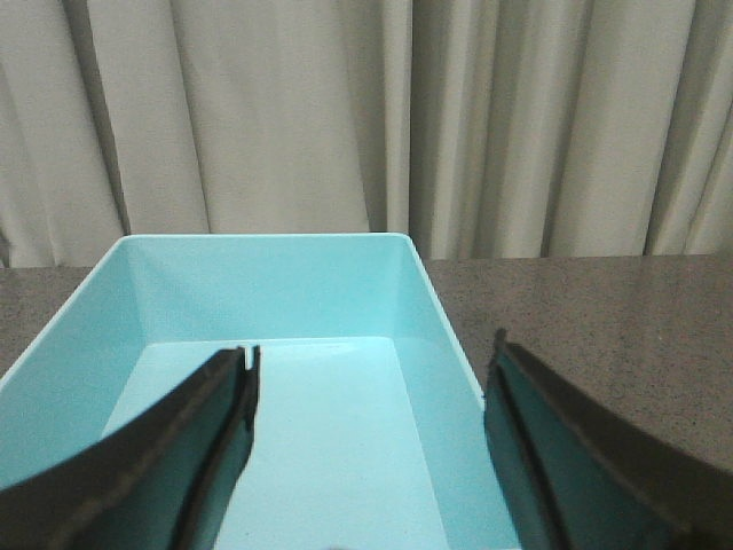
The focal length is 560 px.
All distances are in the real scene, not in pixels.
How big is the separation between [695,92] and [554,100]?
17.1 cm

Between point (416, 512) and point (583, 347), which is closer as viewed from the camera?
point (416, 512)

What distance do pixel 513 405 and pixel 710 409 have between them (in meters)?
0.419

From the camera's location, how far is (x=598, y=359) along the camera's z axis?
0.501 metres

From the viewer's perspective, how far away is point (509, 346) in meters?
0.113

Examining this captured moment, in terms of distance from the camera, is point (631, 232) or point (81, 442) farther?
point (631, 232)

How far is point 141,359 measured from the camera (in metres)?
0.473

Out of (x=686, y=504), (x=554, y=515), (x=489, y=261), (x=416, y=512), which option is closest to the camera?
(x=686, y=504)

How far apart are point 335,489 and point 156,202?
397 mm

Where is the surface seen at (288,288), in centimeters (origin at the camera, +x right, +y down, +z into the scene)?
(-6.9, 3.3, 48.6)

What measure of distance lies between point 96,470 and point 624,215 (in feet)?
2.408

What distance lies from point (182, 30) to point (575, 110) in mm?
457

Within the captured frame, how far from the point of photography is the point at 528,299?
60.5 cm

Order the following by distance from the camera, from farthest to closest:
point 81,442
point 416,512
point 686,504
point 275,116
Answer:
point 275,116
point 81,442
point 416,512
point 686,504

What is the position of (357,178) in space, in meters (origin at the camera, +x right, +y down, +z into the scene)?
(-0.011, -0.084, 0.658)

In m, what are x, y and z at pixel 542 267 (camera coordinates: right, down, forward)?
(0.213, 0.022, 0.685)

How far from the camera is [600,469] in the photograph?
0.074 meters

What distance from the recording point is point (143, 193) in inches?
24.07

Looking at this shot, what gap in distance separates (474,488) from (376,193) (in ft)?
1.465

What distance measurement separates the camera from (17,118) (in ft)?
1.878

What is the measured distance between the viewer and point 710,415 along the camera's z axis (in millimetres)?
430

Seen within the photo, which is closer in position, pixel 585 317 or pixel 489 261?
pixel 585 317

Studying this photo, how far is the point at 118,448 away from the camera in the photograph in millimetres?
74
